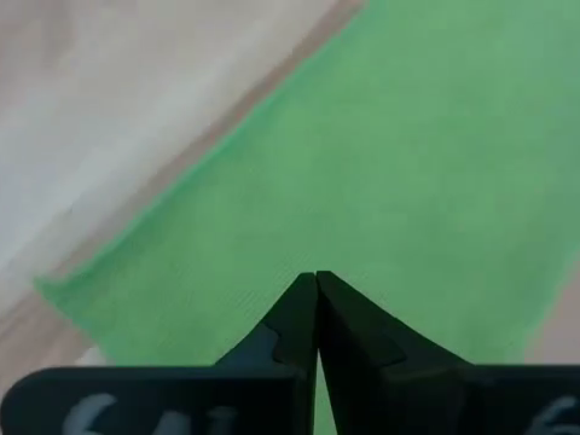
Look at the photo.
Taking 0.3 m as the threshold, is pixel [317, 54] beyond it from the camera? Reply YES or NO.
NO.
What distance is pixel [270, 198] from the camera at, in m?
0.163 m.
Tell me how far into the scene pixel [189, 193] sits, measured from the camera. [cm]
15.7 cm.
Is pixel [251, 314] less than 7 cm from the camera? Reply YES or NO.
NO.
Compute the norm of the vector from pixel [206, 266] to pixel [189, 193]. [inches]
1.2 in.
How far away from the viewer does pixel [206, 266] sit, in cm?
15.1 cm.
